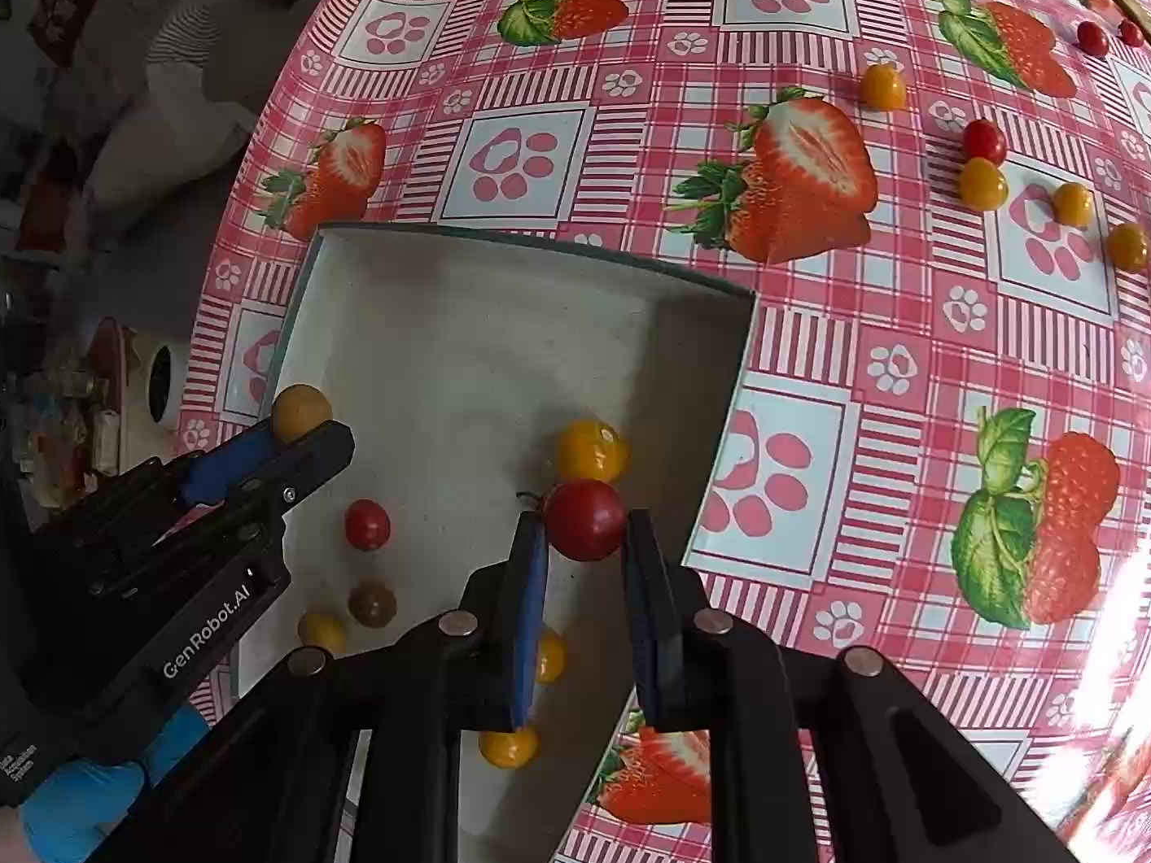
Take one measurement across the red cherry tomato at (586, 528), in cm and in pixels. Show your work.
True size ~ 2.0 cm
Edge pixels: (577, 480), (593, 560)
Apparent size = sqrt((593 - 577)**2 + (560 - 480)**2) = 82 px
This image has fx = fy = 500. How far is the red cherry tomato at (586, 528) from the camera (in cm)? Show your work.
Depth = focal length * true size / apparent size = 500 * 2.0 / 82 = 12.2 cm
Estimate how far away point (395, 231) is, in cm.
20.0
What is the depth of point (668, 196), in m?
0.194
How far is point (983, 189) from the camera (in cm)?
13.3
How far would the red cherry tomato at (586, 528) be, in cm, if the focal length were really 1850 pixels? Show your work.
Depth = focal length * true size / apparent size = 1850 * 2.0 / 82 = 45.1 cm
